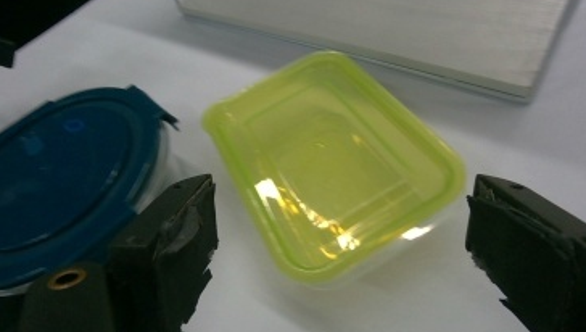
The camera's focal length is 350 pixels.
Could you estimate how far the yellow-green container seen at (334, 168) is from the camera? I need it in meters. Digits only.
0.204
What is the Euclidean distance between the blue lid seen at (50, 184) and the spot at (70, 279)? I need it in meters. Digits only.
0.183
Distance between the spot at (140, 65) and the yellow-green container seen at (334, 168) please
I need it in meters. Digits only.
0.300
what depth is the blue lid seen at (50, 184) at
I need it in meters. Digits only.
0.217
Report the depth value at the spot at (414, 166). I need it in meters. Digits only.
0.190
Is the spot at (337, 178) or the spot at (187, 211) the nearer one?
spot at (187, 211)
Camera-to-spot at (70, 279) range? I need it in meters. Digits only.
0.067
